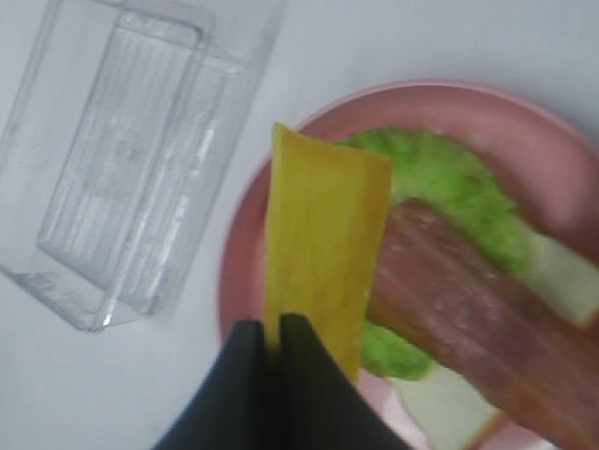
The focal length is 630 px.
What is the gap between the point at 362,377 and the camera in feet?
1.04

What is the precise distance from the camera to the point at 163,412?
37.5cm

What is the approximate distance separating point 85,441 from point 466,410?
0.817 feet

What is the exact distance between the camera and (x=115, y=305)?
0.39m

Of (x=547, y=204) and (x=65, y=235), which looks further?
(x=65, y=235)

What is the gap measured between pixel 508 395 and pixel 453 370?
0.03 m

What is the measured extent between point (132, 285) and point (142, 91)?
12.7 cm

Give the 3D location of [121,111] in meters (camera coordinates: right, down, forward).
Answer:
(-0.119, -0.076, 0.415)

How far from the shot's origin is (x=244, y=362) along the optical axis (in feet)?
0.33

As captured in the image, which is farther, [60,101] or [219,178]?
[60,101]

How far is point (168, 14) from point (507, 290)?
0.28 meters

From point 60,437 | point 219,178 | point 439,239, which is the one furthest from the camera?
point 60,437

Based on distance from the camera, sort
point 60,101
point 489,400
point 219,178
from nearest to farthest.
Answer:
point 489,400, point 219,178, point 60,101

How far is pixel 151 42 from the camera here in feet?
1.35

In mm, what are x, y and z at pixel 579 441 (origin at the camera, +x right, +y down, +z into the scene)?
(105, 82, 253)

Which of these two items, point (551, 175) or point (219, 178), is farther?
point (219, 178)

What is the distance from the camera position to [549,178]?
28.3cm

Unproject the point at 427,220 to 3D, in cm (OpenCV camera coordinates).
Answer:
(5.6, -0.2, 28.4)

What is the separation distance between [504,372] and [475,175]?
3.21 inches

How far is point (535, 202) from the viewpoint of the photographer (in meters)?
0.29

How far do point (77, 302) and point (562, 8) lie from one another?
0.30 metres

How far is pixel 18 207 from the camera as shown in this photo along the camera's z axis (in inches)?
17.69

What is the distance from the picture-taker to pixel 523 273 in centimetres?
26.7
